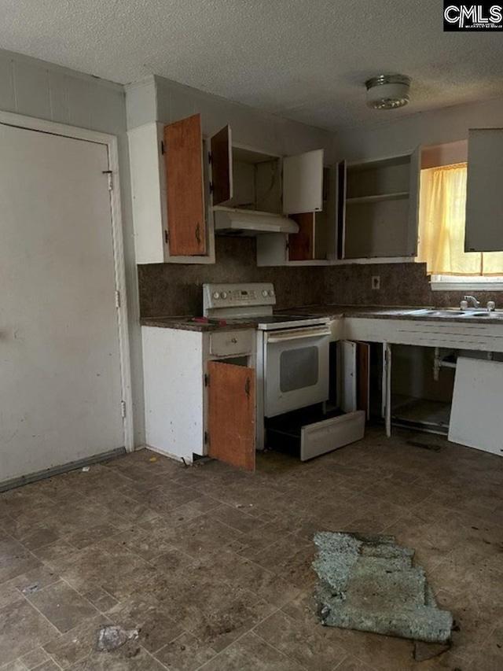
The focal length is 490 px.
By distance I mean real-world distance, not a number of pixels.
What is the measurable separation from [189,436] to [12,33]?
2.31m

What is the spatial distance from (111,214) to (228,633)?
2414 mm

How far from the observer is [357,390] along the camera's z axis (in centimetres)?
359

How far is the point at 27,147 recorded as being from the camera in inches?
105

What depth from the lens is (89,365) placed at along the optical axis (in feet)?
9.98

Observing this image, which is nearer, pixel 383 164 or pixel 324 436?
pixel 324 436

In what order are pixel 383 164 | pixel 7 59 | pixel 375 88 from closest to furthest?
pixel 7 59
pixel 375 88
pixel 383 164

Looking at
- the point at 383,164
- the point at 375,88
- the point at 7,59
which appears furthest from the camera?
the point at 383,164

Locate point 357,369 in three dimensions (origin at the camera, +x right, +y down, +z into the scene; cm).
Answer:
(78, 25, 358)

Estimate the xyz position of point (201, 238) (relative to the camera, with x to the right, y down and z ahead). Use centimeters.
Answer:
(-29, -56, 283)

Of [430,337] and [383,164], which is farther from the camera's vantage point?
[383,164]

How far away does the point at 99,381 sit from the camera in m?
3.10

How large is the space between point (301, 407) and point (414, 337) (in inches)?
35.8

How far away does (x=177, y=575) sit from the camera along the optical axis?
1919 mm

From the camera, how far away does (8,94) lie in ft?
8.48

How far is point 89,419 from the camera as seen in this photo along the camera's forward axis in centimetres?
307

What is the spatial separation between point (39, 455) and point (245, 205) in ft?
7.54

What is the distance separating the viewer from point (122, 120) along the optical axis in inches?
121

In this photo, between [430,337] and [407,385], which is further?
[407,385]

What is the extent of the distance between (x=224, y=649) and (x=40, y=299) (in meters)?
2.06

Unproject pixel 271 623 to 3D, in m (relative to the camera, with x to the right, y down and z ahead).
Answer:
(0.07, 0.97, 1.65)

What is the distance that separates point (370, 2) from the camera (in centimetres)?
213

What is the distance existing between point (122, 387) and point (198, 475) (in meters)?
0.79
